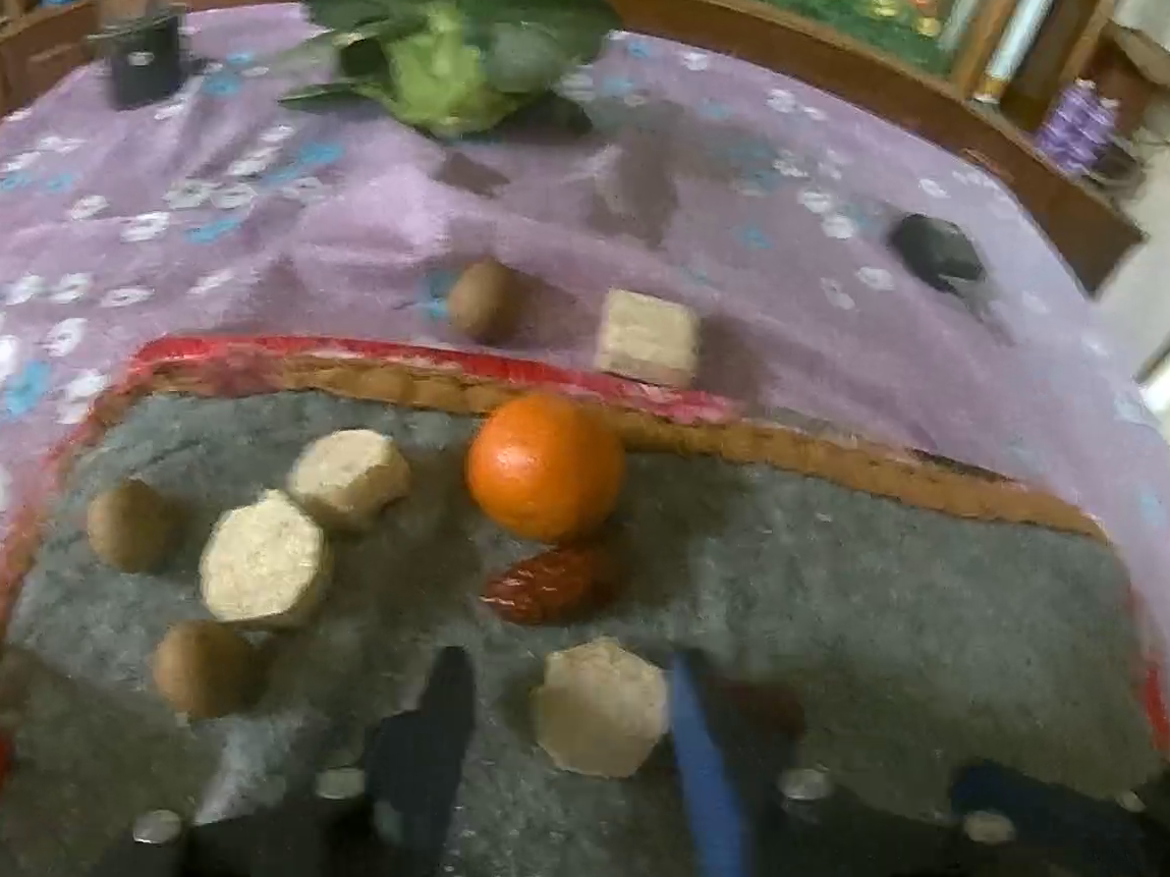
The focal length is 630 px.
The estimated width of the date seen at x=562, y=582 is sixteen millimetres.
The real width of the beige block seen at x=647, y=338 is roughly thirty millimetres.
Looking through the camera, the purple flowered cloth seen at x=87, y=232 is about two hundred millimetres away.
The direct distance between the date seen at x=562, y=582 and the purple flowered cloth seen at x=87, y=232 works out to two hundred sixty-eight millimetres.
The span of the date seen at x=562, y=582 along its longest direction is thirty-two millimetres.
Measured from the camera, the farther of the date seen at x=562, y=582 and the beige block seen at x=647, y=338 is the beige block.
